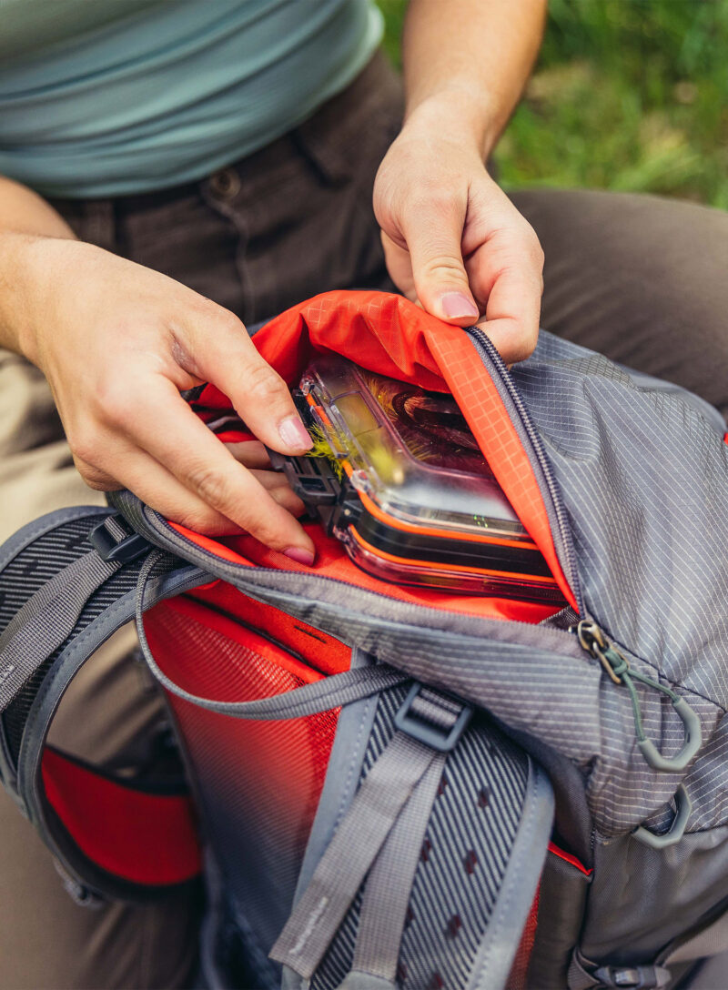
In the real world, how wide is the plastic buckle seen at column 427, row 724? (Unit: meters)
0.031 meters

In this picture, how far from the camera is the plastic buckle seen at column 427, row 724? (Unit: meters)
0.480 meters

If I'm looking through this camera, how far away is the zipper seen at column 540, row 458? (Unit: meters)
0.495 meters

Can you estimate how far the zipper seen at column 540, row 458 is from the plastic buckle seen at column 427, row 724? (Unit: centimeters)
13.6 centimeters

